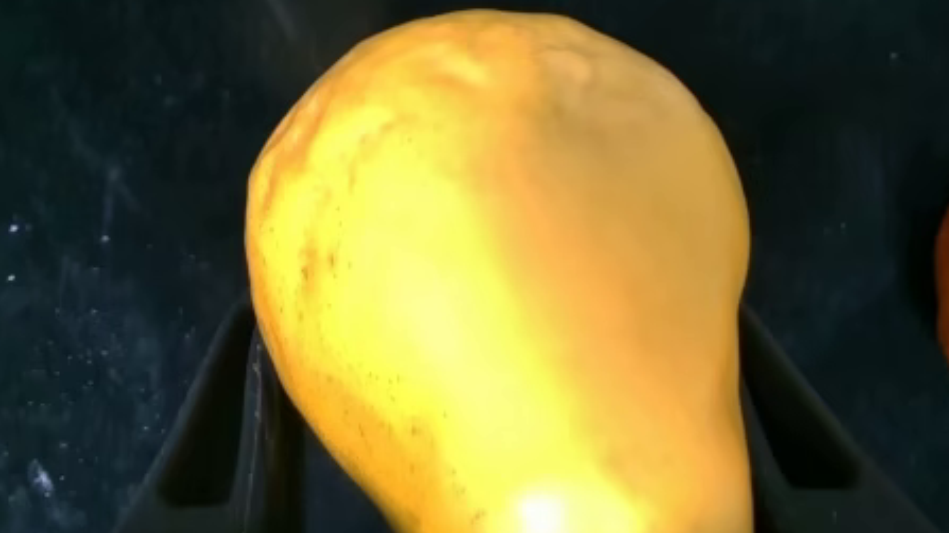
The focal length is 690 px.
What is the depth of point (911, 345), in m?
0.15
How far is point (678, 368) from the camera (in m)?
0.07
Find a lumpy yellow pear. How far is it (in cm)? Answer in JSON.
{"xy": [497, 219], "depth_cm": 6.9}
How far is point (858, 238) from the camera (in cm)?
14.3
